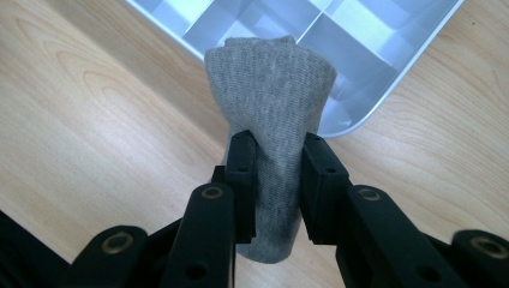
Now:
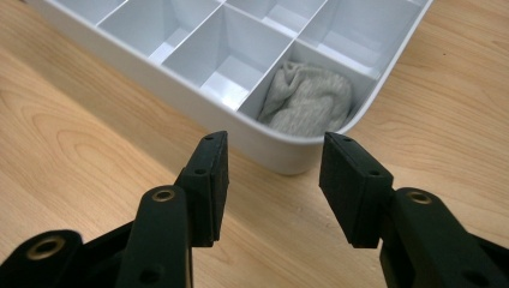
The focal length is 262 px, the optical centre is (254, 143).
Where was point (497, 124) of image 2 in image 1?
[491, 107]
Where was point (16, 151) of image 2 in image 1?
[49, 88]
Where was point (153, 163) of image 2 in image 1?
[174, 113]
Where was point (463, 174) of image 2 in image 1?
[441, 150]
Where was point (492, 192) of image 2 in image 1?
[458, 168]
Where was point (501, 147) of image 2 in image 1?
[484, 129]
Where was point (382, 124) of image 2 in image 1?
hidden
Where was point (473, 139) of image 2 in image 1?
[463, 120]
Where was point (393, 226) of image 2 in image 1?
on the gripper
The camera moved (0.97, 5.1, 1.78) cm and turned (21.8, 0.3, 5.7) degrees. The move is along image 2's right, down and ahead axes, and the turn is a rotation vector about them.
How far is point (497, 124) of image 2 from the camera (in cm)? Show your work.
Same point in image 1: (491, 107)
Lens distortion: small
With the camera's turn undone = (491, 107) rotated by (-21.8, -0.3, -5.7) degrees = (490, 184)
Shift in y = 184 - 124 = 60 px
Pixels from centre = 184 - 143 = 41 px
Depth = (focal length * move down - pixels from centre * move ahead) / shift = (262 * 5.1 - 41 * 1.78) / 60 = (1336.2 - 72.98) / 60 = 1263.22 / 60 = 21.1 cm
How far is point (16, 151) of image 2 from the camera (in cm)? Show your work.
Same point in image 1: (49, 88)
Lens distortion: small
With the camera's turn undone = (49, 88) rotated by (-21.8, -0.3, -5.7) degrees = (46, 210)
Shift in y = 210 - 151 = 59 px
Pixels from centre = 210 - 143 = 67 px
Depth = (focal length * move down - pixels from centre * move ahead) / shift = (262 * 5.1 - 67 * 1.78) / 59 = (1336.2 - 119.26) / 59 = 1216.94 / 59 = 20.6 cm
